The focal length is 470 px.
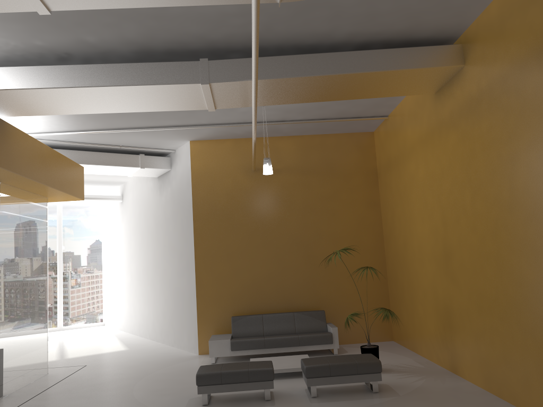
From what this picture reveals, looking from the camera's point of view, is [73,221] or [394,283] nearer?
[394,283]

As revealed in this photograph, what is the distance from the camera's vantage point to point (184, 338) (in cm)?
1023

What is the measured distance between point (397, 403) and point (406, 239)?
11.7ft

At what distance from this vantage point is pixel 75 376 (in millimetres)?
8293

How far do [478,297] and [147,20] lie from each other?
5194 millimetres

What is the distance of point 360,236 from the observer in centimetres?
1006

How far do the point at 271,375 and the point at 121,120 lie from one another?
206 inches

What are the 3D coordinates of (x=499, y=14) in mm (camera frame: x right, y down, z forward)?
(2484, -2068, 5129)

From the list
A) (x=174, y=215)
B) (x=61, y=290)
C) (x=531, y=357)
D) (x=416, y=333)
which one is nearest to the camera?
(x=531, y=357)

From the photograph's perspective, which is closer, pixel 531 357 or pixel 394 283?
pixel 531 357

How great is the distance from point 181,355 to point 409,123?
639cm

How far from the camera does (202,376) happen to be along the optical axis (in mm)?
6035

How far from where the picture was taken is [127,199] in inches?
560

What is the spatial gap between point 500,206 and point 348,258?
4899mm

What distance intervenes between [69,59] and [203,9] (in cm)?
210

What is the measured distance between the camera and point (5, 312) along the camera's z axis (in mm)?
7291

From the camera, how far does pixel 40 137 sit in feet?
30.4

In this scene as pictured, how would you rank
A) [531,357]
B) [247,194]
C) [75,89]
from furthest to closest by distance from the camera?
[247,194]
[75,89]
[531,357]

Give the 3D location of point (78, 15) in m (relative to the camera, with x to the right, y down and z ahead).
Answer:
(-2.06, -2.01, 5.02)

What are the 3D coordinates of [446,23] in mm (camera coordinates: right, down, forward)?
(2118, -2182, 5701)

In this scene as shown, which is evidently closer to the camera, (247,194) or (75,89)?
(75,89)

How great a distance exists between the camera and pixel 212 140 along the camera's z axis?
33.5 ft

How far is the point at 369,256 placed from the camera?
1001cm
